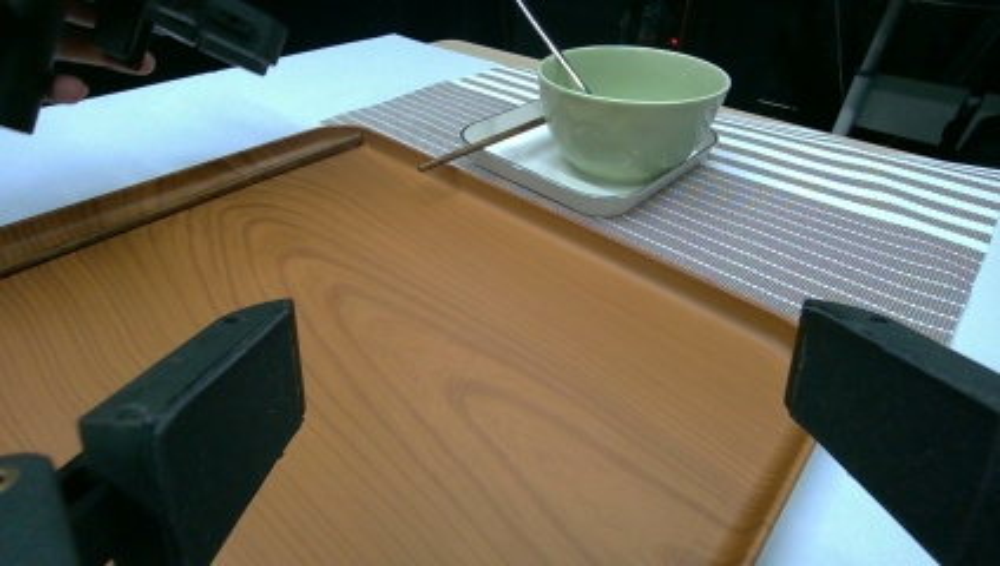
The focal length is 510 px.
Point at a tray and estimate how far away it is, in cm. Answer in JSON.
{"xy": [550, 425], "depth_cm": 19.4}
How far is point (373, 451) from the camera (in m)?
0.185
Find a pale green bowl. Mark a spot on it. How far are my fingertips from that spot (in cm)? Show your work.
Where the fingertips would meet: pixel (539, 312), depth ≈ 11.2 cm
Pale green bowl: pixel (630, 128), depth ≈ 30.0 cm
Ahead = object depth - fingertip depth = 30.0 - 11.2 = 18.8 cm
Right of the fingertips ≈ 6.8 cm
Down from the fingertips ≈ -9.7 cm
Total distance = sqrt(ahead^2 + right^2 + down^2) = sqrt(18.8^2 + 6.8^2 + (-9.7)^2) = 22.2 cm
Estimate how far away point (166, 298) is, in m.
0.251
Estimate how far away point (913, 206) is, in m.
0.324
